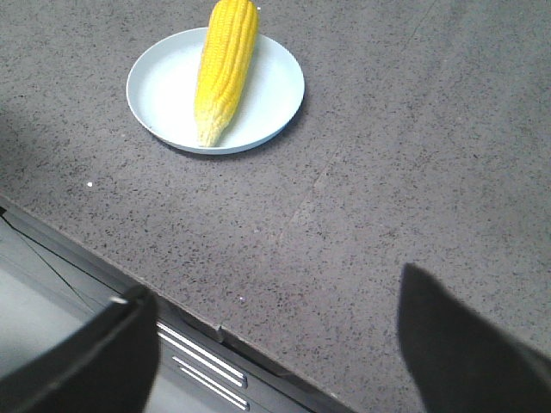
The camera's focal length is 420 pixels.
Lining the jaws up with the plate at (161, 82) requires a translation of 126 millimetres left and 26 millimetres up.
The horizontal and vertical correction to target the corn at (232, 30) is 46 millimetres left and 77 millimetres up.
